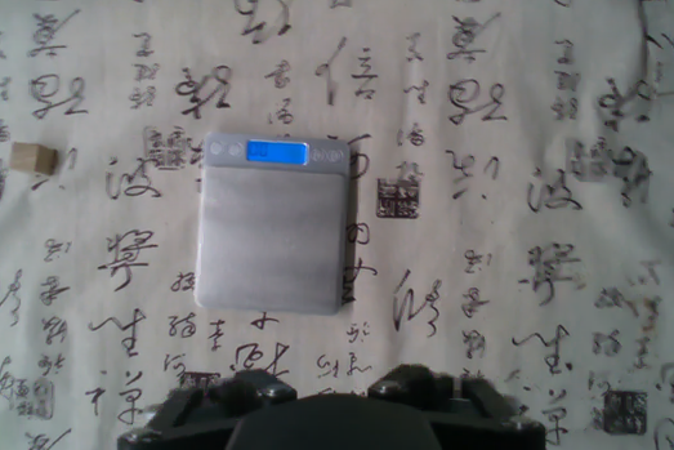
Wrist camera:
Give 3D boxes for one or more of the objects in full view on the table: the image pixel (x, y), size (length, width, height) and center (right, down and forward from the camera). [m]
1. small wooden block: [26, 157], [0.024, 0.019, 0.018], [-0.214, -0.046, 0.414] m

